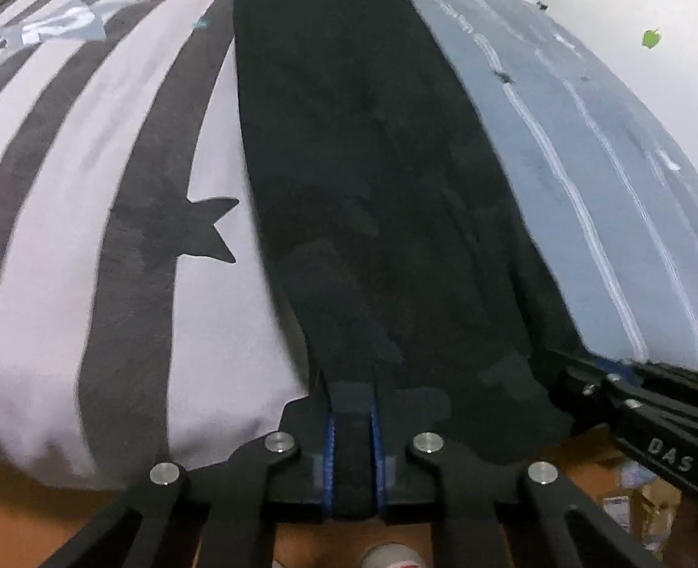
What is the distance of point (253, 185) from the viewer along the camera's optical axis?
19.3 cm

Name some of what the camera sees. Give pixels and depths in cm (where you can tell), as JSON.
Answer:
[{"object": "black garment", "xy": [362, 165], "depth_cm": 23.0}, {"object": "bed", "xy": [29, 213]}]

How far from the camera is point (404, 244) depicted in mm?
208

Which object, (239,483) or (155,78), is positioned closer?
(239,483)

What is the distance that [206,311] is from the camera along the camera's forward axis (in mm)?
153

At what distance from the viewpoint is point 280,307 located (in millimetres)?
165

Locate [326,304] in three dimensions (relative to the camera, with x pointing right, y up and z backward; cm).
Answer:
(-1.0, -0.9, -16.1)

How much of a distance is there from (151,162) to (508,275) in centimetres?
22.3

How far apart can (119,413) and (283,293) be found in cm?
8.7

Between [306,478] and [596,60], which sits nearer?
[306,478]

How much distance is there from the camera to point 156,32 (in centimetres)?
24.5

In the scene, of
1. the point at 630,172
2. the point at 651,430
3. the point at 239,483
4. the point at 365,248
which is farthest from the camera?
the point at 630,172

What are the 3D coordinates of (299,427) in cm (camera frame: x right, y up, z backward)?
(-1.3, -3.6, -8.8)

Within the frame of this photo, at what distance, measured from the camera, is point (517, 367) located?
0.588 feet

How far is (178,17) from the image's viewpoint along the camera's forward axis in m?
0.267

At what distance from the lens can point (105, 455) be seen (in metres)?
0.109

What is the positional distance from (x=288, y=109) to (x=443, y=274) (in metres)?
0.153

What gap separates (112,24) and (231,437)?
1.233ft
